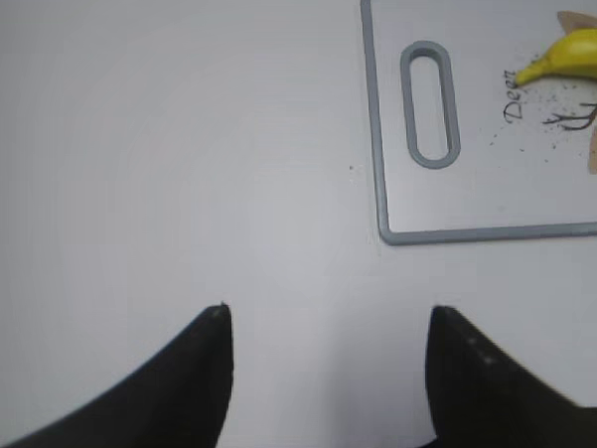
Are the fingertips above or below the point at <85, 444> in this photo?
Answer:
above
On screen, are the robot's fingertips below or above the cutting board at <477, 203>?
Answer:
below
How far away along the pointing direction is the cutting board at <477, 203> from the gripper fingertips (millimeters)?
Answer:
246
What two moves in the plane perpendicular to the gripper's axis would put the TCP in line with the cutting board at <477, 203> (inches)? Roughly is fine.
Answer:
4 right, then 2 down
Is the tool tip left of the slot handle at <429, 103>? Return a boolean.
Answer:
true
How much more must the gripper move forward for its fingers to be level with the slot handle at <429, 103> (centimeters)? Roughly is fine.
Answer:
30
